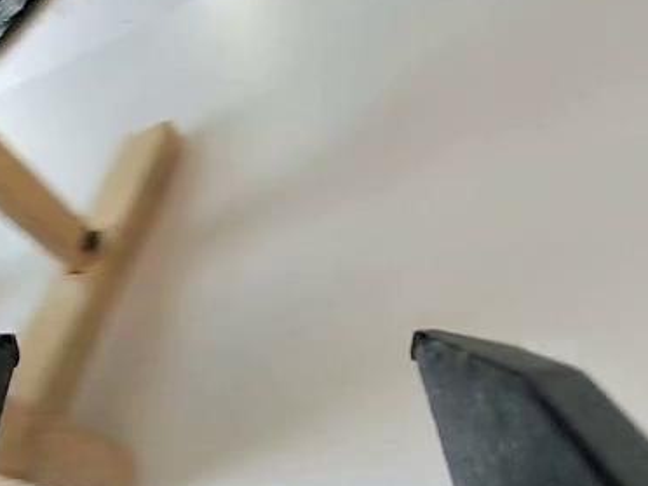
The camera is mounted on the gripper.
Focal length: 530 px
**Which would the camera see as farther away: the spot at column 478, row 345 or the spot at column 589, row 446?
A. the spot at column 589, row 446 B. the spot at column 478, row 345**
B

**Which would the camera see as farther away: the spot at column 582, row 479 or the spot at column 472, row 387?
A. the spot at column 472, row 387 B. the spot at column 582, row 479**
A

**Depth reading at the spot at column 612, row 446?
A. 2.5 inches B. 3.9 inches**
A

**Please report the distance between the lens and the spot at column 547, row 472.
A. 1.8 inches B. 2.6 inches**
B

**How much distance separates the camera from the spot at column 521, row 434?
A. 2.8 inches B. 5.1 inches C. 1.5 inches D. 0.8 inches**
A

